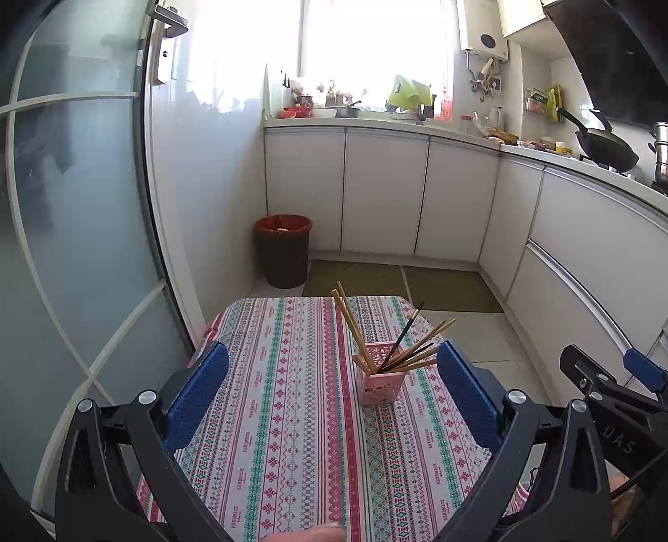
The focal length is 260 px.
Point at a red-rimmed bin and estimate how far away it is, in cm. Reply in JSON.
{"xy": [283, 250], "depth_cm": 112.4}
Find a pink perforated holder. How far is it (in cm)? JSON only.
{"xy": [381, 382], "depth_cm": 39.6}
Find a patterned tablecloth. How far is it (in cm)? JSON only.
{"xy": [292, 400], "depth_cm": 43.9}
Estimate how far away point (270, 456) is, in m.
0.335
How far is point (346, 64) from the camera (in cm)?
137.2
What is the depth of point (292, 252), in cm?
113.9
